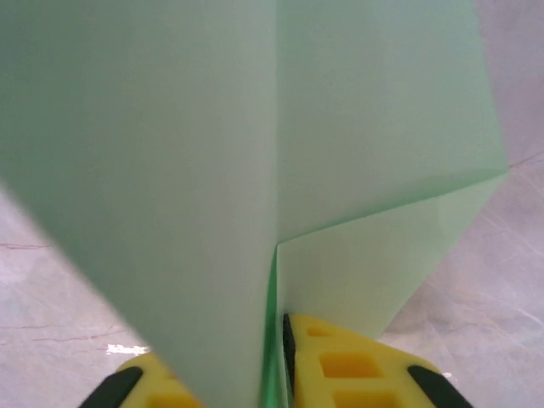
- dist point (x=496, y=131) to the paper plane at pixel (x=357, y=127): 1 in
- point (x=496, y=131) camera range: 3 in
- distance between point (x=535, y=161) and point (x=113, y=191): 4 in
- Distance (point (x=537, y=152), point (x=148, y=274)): 4 in
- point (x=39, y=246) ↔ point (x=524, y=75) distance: 5 in
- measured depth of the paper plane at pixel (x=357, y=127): 3 in
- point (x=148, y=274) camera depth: 3 in
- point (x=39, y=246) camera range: 3 in
